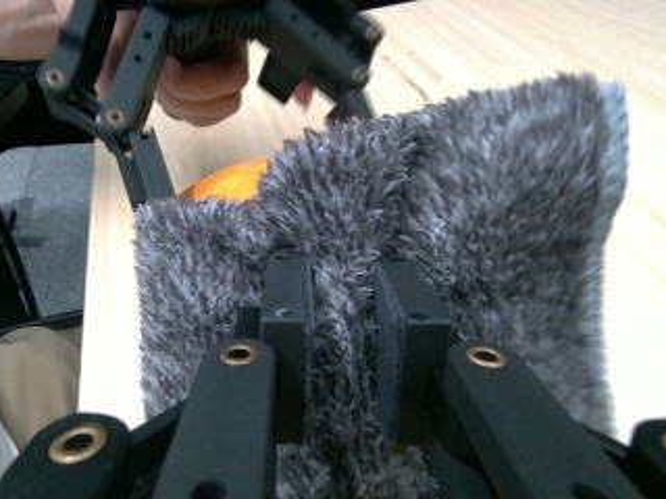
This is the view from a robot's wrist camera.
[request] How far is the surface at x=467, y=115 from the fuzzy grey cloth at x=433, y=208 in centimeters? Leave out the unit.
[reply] 2.0
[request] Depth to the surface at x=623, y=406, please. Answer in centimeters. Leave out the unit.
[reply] 19.6
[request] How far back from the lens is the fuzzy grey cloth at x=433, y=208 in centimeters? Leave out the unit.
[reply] 9.6
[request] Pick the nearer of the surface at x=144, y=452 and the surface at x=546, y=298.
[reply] surface at x=144, y=452
